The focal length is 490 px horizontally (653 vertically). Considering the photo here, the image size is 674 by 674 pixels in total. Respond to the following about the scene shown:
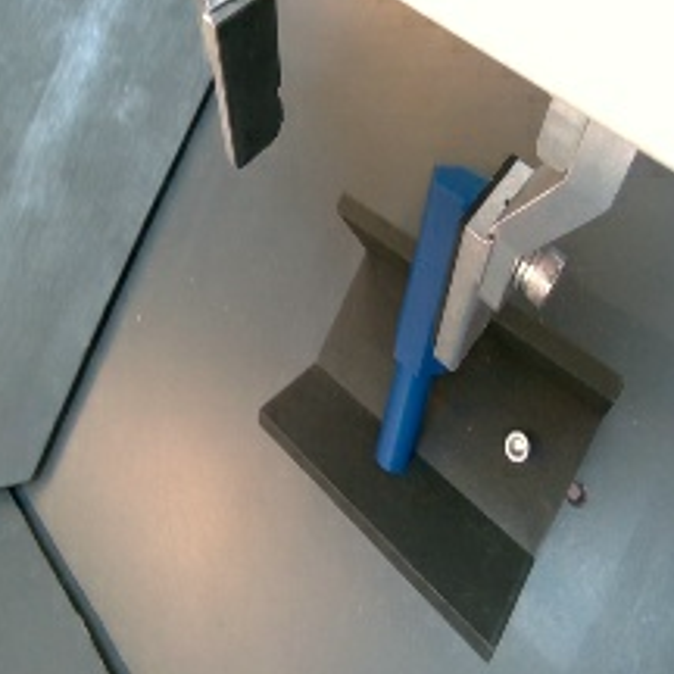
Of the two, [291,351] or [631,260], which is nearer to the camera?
[631,260]

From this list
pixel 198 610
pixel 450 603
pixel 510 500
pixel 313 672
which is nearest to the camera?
pixel 450 603

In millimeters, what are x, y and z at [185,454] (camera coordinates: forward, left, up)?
(282, 88, -51)

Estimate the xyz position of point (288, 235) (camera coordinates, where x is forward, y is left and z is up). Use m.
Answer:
(0.278, 0.028, 0.044)

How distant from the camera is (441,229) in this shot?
6.30 inches

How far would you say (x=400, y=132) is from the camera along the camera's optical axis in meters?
0.261

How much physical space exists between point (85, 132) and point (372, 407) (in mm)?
221

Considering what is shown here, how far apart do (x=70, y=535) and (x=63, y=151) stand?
0.601ft

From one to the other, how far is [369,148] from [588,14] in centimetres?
21.6

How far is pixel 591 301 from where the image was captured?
0.213 meters

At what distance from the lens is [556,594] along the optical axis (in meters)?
0.201

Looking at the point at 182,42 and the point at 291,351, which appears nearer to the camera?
the point at 291,351

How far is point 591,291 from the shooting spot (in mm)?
214

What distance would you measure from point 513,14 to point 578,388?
0.140m

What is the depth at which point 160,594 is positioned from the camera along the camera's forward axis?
0.274m

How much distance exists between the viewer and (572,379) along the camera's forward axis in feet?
0.565

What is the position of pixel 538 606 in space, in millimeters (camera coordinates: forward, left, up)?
(203, -83, -83)

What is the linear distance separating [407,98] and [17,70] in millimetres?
232

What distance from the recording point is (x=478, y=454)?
0.214 metres

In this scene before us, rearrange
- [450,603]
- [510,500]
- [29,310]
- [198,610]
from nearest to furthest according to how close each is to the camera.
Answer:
[450,603] < [510,500] < [198,610] < [29,310]

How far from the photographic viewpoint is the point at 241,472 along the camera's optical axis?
266 millimetres

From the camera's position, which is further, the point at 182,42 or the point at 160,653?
the point at 182,42

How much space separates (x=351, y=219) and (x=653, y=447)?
5.49 inches
